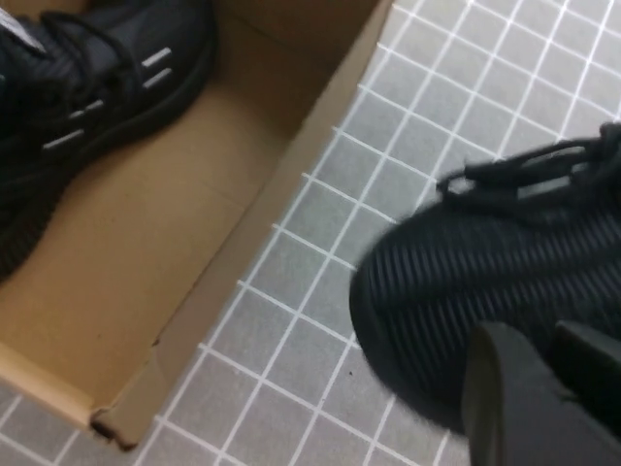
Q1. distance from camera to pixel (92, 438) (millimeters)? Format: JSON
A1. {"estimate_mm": 340}

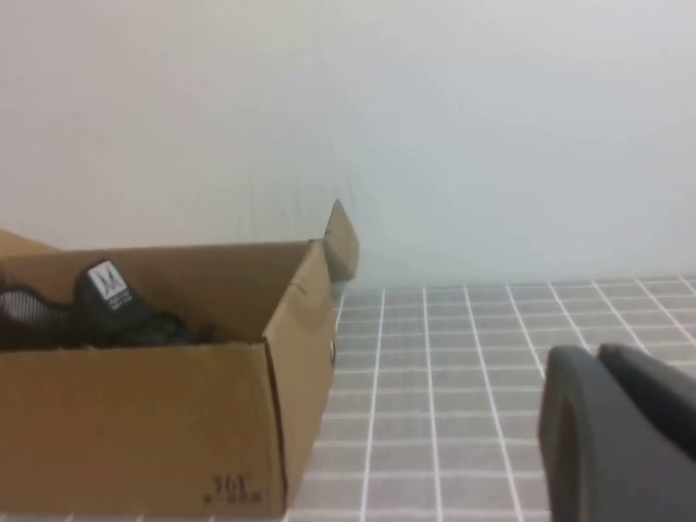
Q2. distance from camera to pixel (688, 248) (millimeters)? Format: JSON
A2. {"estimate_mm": 731}

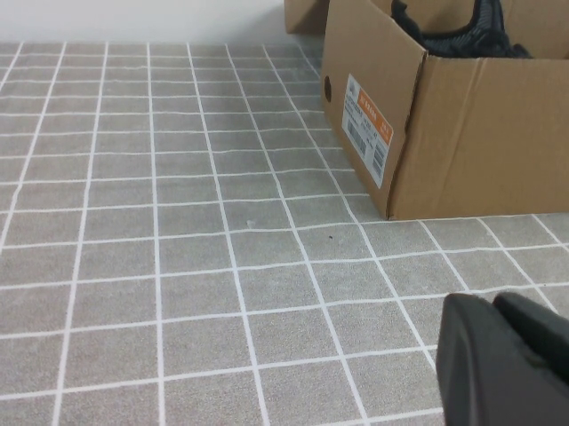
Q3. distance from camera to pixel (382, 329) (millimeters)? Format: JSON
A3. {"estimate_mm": 310}

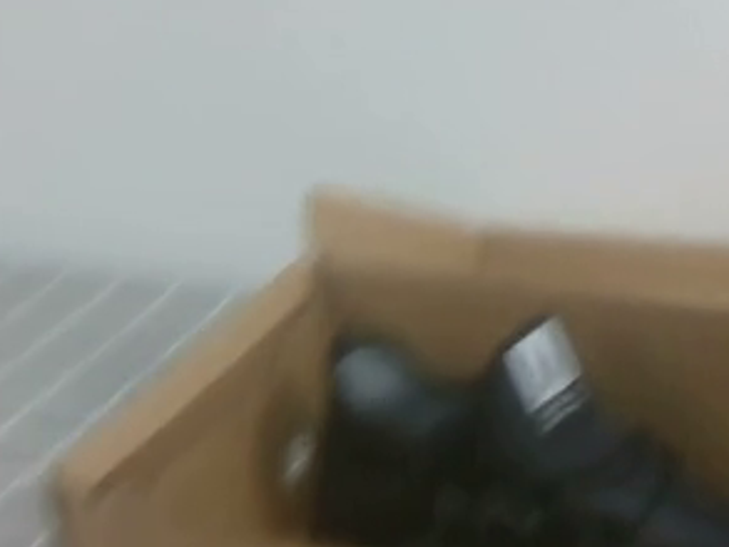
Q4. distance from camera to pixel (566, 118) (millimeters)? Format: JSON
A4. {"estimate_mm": 843}

